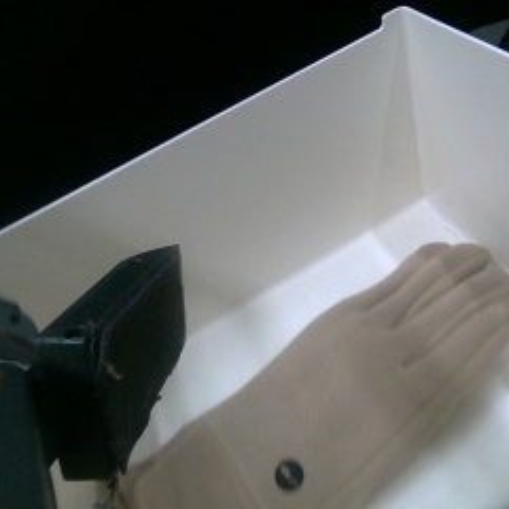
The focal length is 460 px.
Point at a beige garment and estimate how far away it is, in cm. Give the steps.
Pixel: (344, 408)
Edge pixels: (286, 349), (389, 476)
Size in pixels = √((389 − 286)² + (476 − 349)²) = 164 px
True size ≈ 8.6 cm
Distance = focal length × true size / size in pixels = 460 × 8.6 / 164 = 24.1 cm
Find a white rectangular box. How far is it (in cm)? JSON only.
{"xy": [423, 143], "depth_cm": 30.6}
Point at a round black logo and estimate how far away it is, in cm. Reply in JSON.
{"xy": [287, 471], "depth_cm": 23.5}
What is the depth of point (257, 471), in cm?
23.9
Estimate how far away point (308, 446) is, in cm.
24.0
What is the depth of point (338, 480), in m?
0.231
